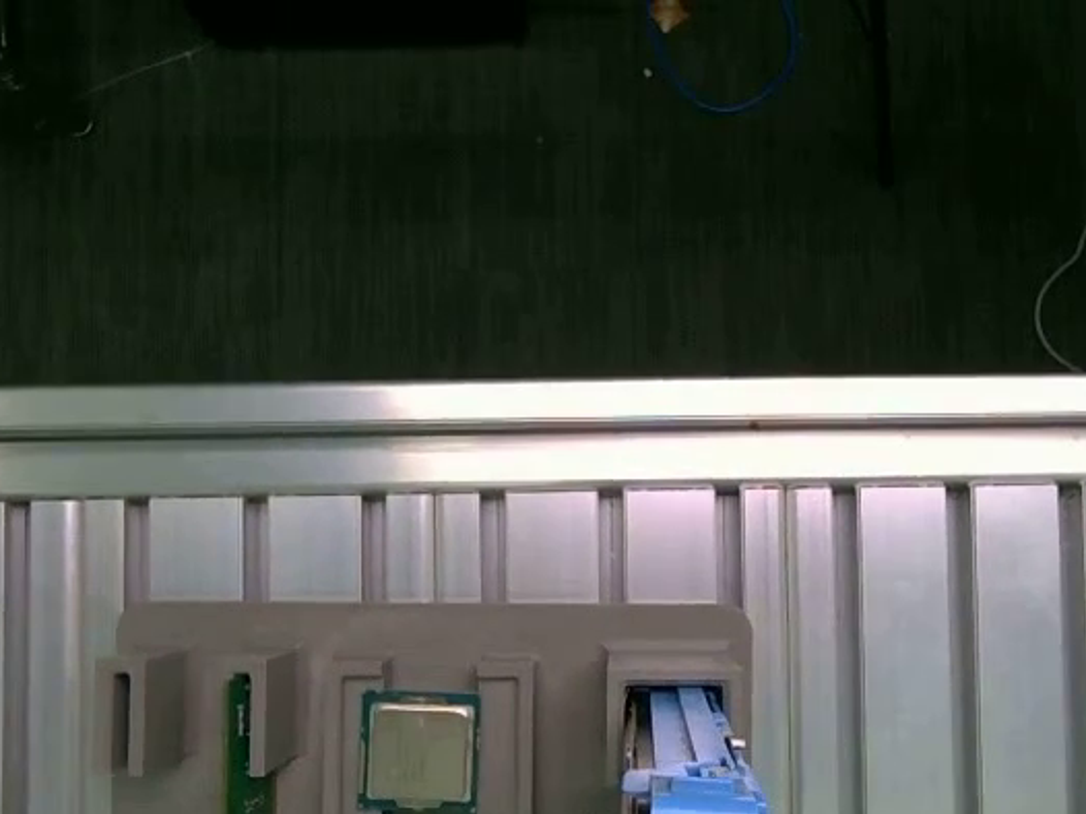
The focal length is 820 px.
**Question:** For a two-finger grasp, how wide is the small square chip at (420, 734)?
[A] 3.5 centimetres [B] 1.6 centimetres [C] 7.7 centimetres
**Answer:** A

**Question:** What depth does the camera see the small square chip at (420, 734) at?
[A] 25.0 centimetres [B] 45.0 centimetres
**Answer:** A

